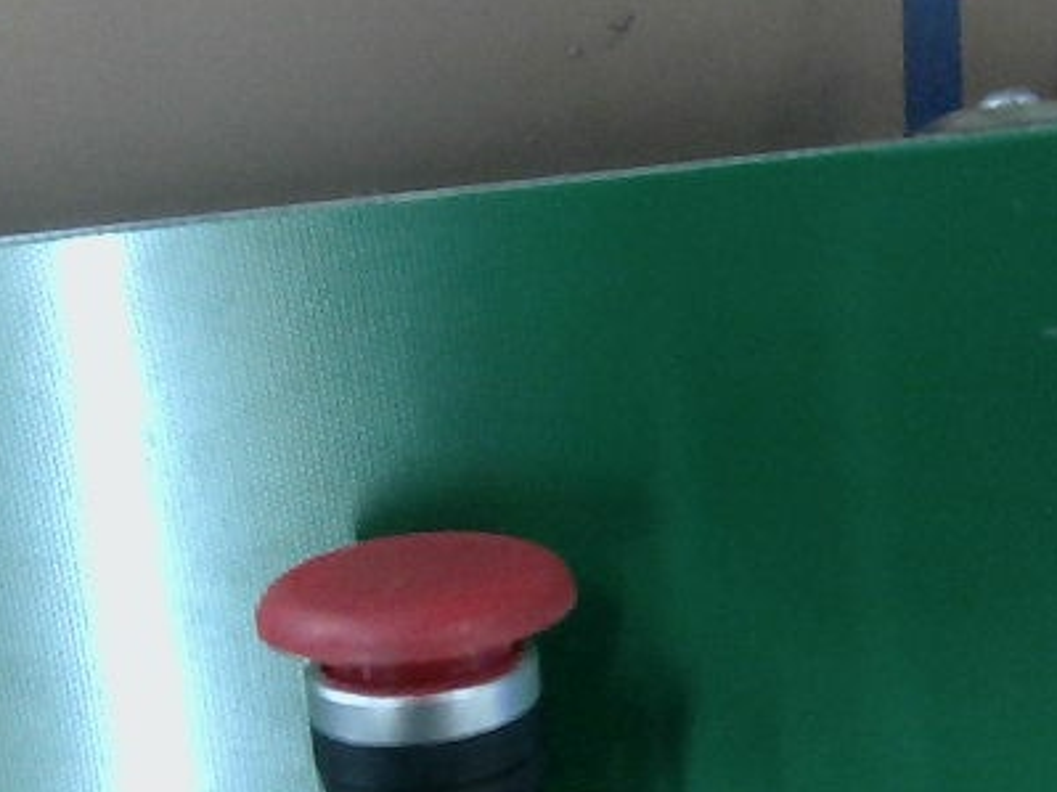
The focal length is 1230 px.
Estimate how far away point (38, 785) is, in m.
0.18
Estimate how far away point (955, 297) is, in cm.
15.7
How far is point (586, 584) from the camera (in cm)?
16.8
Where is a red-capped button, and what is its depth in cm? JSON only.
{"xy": [438, 607], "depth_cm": 14.2}
